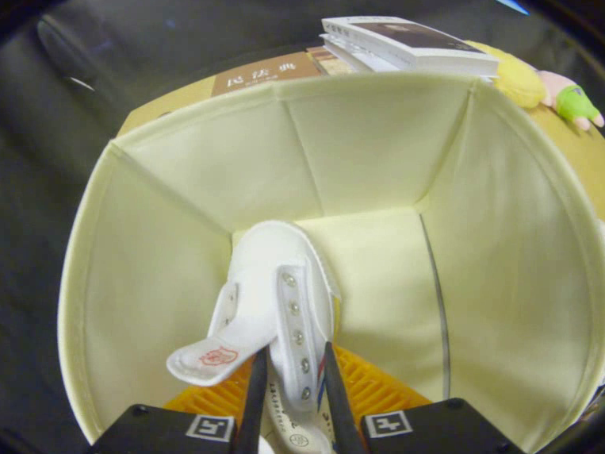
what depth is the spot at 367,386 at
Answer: 3.5in
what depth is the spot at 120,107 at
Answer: 20.7in
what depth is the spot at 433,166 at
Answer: 6.9in
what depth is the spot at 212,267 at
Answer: 8.2in
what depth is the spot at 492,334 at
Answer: 4.6in
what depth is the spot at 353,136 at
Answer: 5.7in
